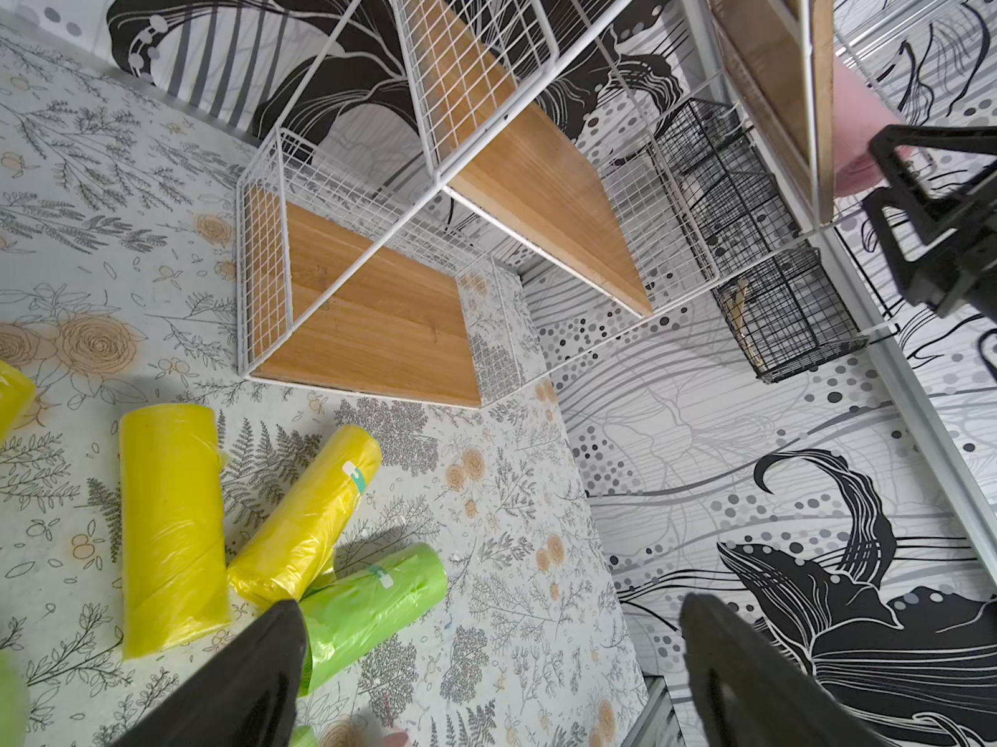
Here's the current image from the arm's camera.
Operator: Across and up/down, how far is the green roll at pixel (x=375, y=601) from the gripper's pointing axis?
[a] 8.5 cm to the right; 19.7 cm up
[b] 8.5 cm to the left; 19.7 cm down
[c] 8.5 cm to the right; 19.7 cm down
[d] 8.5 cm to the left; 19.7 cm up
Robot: b
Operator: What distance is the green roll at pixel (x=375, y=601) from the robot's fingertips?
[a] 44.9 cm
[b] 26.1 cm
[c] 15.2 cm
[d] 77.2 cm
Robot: b
